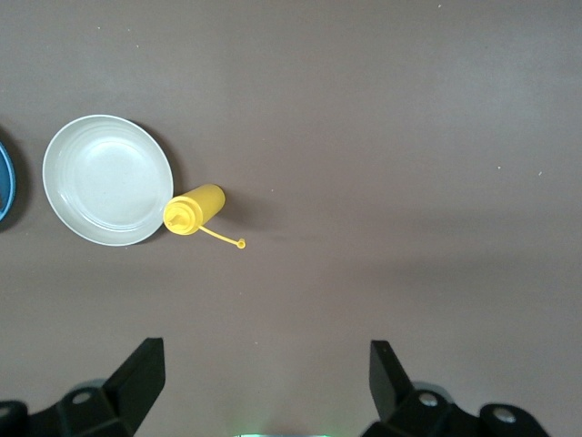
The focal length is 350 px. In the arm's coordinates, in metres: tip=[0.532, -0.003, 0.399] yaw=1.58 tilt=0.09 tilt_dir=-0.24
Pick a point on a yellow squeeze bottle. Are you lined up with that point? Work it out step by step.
Yellow squeeze bottle: pixel (188, 211)
Going straight down, the gripper lands at: (289, 206)
Gap right in the picture: about -0.111 m
Gap up in the picture: about 0.021 m
Picture right, in the arm's axes = (cos(yaw), sin(yaw)) = (cos(1.58), sin(1.58)) = (-0.009, 1.000)
Picture up, in the arm's axes = (-sin(yaw), cos(yaw)) = (-1.000, -0.009)
Move = gap right * picture right + gap up * picture up = -0.111 * (-0.009, 1.000) + 0.021 * (-1.000, -0.009) = (-0.020, -0.111) m
New position = tip + move = (0.532, -0.003) + (-0.020, -0.111) = (0.512, -0.114) m
Length of the move = sqrt((-0.020)^2 + (-0.111)^2) = 0.113 m
Lined up (within 0.02 m)? 0.113 >= 0.02, so no
